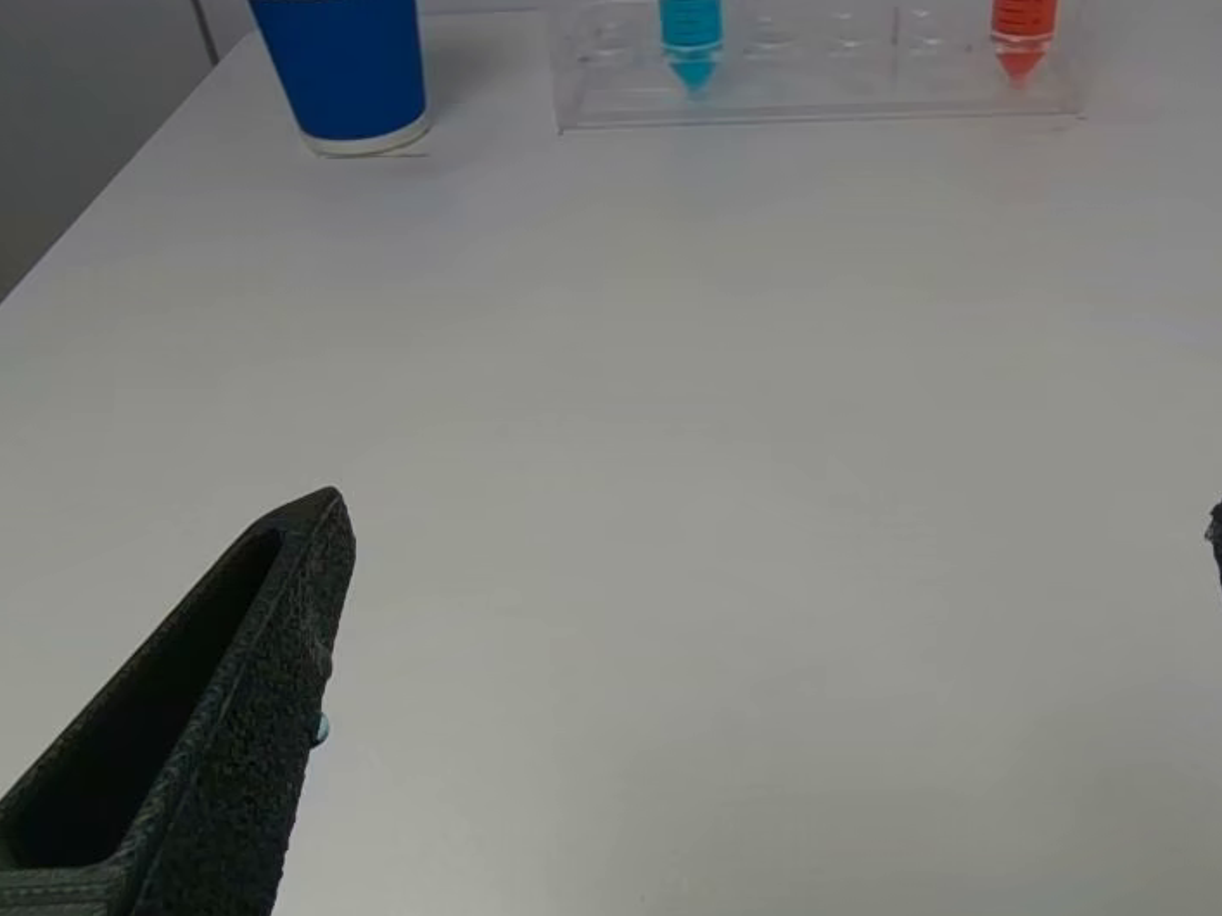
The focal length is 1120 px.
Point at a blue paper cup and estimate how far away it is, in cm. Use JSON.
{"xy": [336, 26], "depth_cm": 46.0}
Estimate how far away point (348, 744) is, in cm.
26.5
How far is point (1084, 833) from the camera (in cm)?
23.8
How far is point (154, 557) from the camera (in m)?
0.315
